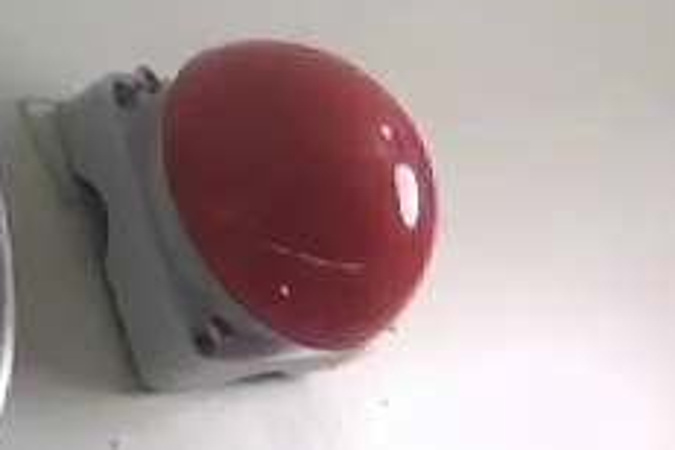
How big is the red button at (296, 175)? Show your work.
Physical size ~ 8.5 cm
Edges: (210, 54), (397, 316)
Size in pixels = sqrt((397 - 210)**2 + (316 - 54)**2) = 322 px
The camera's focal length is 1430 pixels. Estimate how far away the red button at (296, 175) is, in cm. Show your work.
Distance = focal length * physical size / size in pixels = 1430 * 8.5 / 322 = 37.7 cm
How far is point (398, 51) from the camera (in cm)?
55.2
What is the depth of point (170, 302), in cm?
37.6
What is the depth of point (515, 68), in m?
0.628
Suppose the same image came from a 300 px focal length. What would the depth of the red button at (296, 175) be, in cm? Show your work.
Distance = focal length * physical size / size in pixels = 300 * 8.5 / 322 = 7.9 cm
